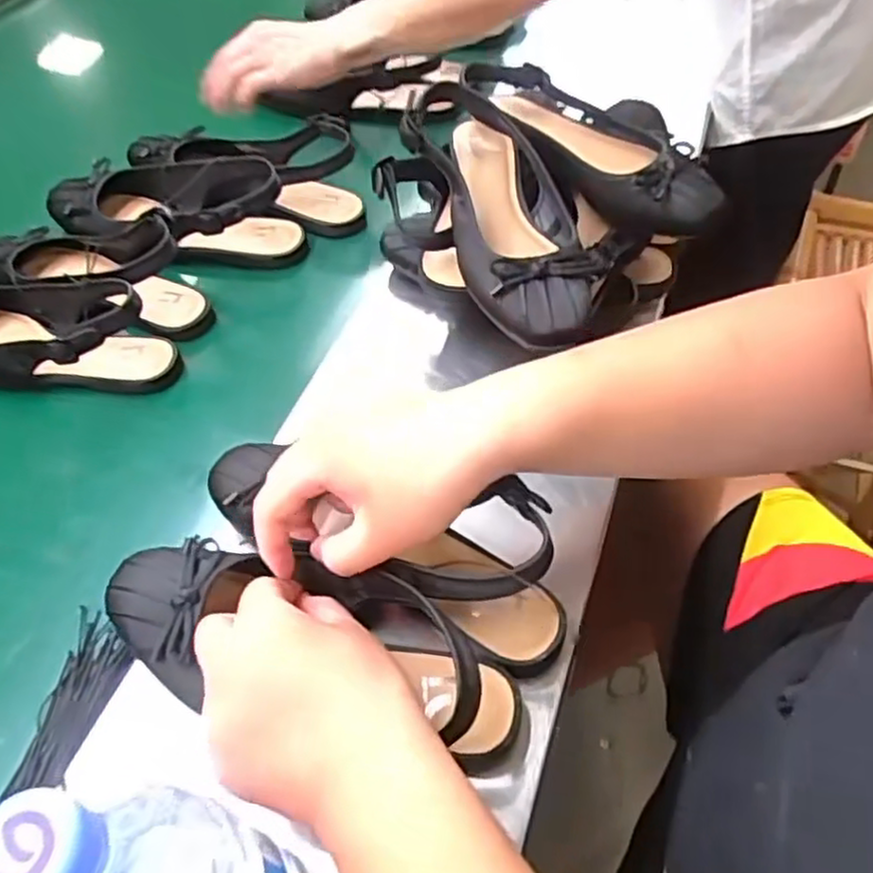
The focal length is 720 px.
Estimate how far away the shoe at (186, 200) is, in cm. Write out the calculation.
Opposite edges: (54, 221), (296, 223)
True size across the line of sight: about 23.8 cm
Size in the image = sqrt((296 - 54)^2 + (223 - 221)^2) = 242 px
Distance from the camera = focal length * true size / size in the image = 720 * 23.8 / 242 = 70.8 cm
